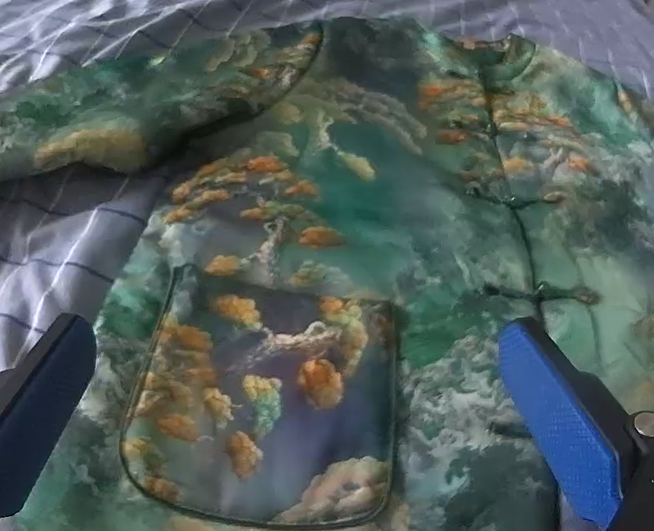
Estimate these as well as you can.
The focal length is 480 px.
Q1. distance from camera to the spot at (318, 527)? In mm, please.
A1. 213 mm

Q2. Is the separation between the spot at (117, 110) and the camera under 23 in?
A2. yes

